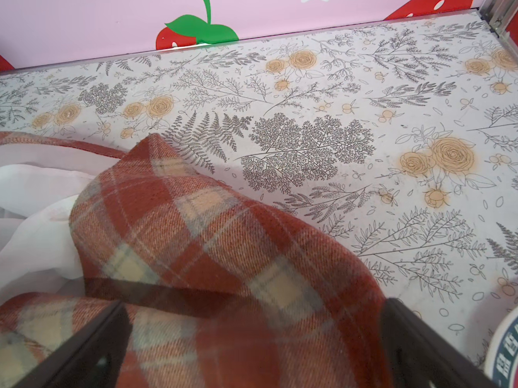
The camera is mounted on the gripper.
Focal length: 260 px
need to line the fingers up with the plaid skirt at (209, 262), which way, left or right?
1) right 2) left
2
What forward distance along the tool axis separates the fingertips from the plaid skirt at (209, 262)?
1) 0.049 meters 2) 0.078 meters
2
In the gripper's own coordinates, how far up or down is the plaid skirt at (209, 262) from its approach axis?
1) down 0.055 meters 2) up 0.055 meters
1
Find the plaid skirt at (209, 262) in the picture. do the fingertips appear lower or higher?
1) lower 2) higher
1
